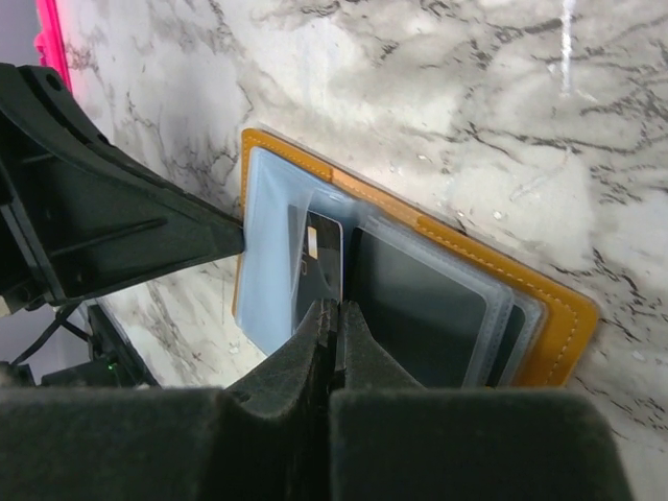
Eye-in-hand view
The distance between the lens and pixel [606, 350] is 0.11 m.
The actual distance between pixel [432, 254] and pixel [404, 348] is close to 0.04 m.
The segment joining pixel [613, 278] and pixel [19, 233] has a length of 0.21 m.
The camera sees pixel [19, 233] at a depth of 0.19 m.
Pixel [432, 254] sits 0.14 m from the camera.
